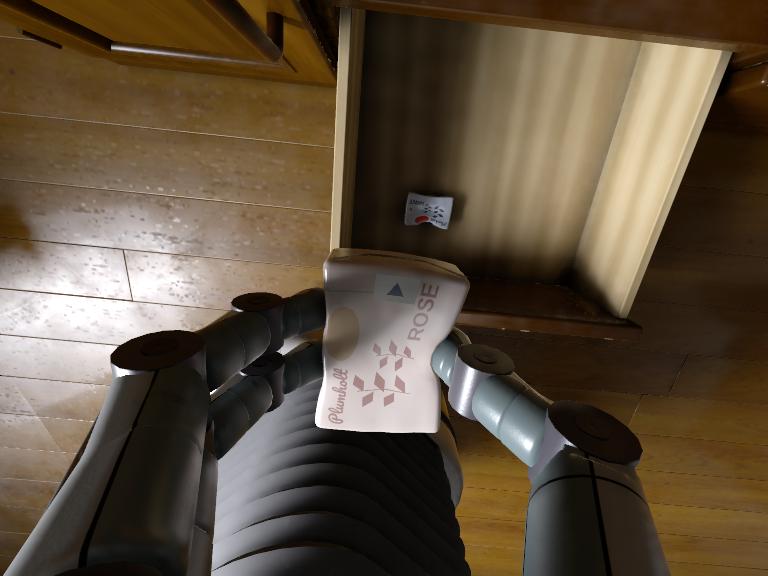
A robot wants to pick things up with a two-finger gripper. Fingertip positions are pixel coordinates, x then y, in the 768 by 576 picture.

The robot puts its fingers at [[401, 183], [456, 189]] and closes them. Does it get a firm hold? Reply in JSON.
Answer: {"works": false, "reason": "misses"}

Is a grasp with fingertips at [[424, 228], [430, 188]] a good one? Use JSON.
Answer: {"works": true}

